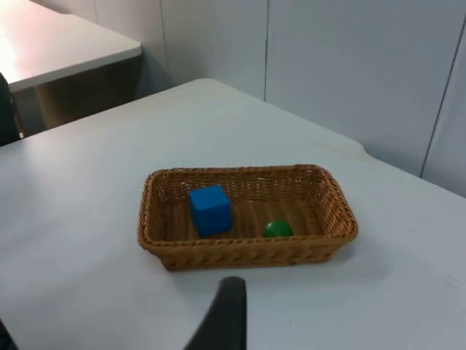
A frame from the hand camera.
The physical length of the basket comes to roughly 29.5 centimeters.
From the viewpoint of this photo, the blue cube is 62.7 centimeters away.
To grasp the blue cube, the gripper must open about 5.8 centimeters.
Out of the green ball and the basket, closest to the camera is the green ball.
